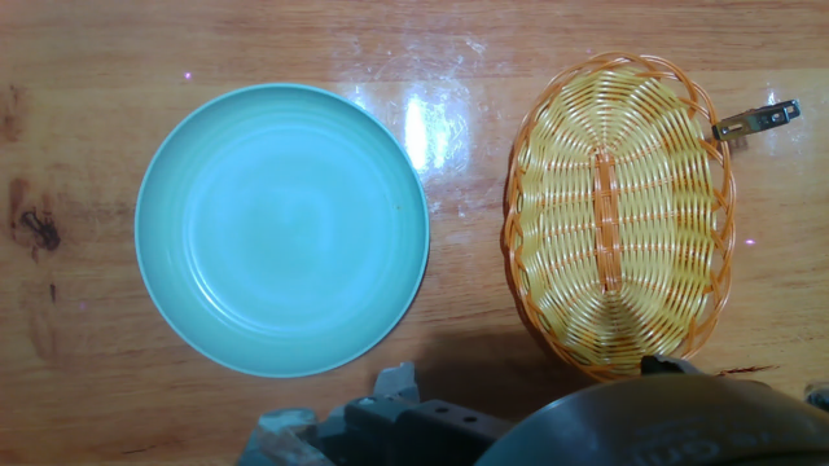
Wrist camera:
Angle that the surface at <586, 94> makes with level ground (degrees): 38 degrees
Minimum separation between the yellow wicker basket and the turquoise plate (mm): 52 mm
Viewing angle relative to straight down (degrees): 1 degree
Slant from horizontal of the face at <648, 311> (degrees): 15 degrees
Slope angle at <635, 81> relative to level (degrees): 48 degrees
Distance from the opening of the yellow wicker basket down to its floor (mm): 28 mm
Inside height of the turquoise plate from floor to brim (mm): 23 mm
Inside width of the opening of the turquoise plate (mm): 190 mm
